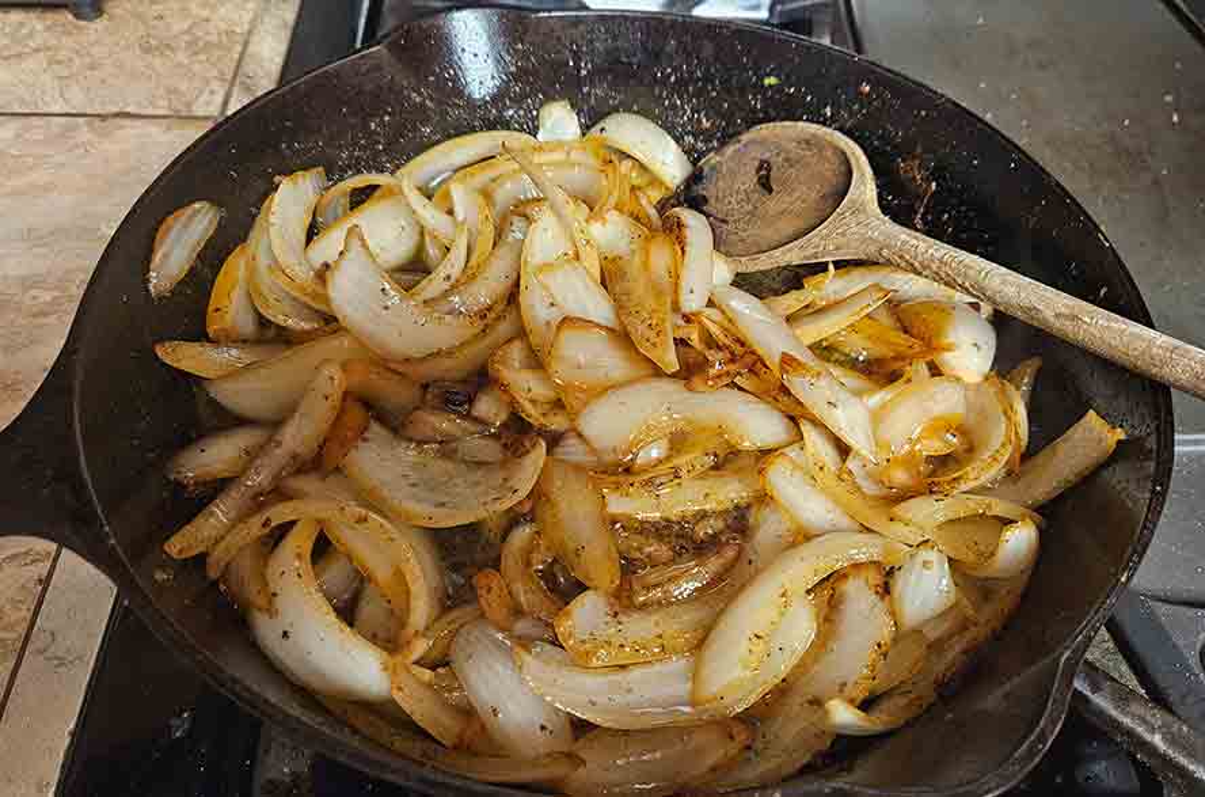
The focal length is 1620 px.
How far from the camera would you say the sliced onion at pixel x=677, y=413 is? 458 mm
